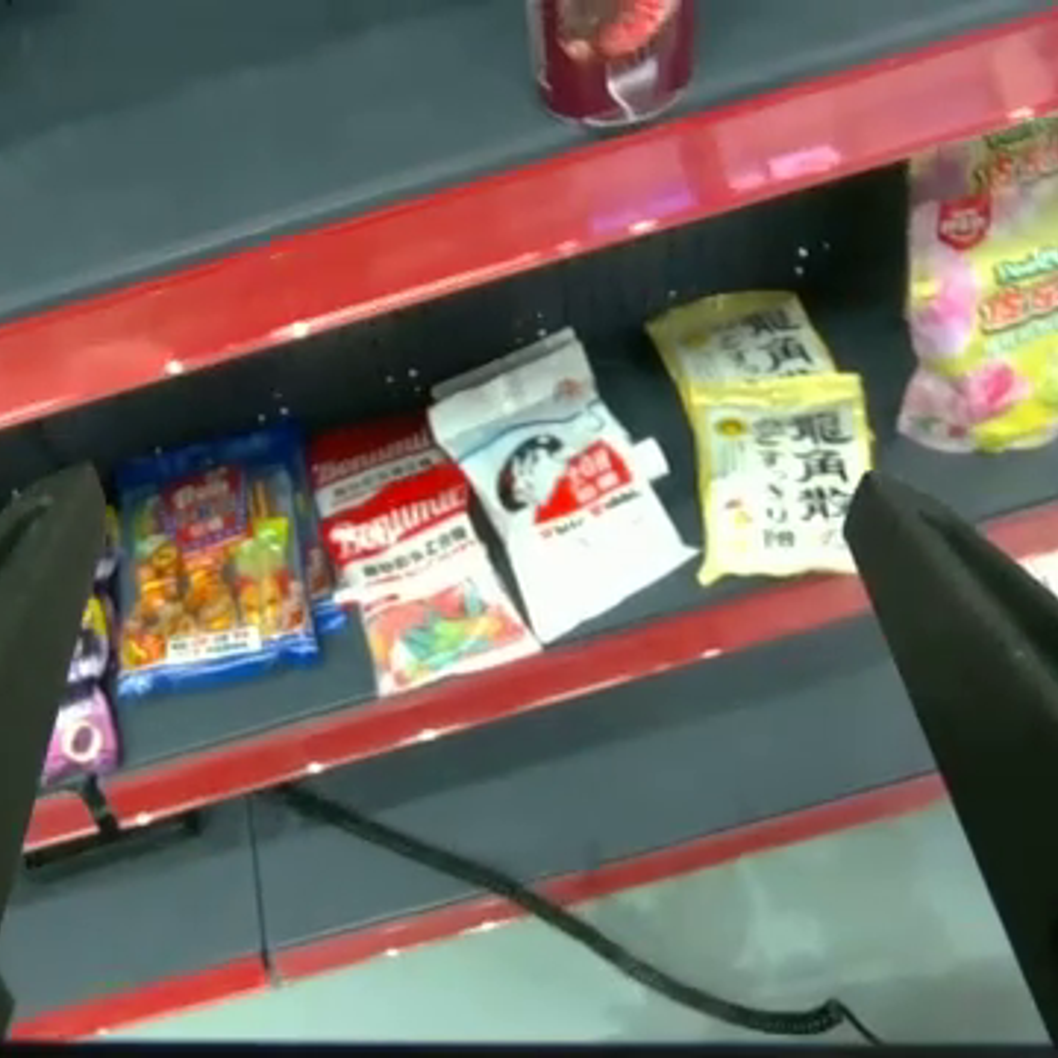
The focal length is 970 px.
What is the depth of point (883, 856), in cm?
106.5
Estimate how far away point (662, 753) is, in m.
1.06
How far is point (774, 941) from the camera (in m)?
1.04
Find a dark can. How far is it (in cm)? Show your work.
Pixel: (603, 54)
Opposite edges: (536, 63), (692, 63)
Span in the image = 692 - 536 = 156 px
Physical span ≈ 6.0 cm
Depth = focal length × physical span / span in the image = 970 × 6.0 / 156 = 37.3 cm
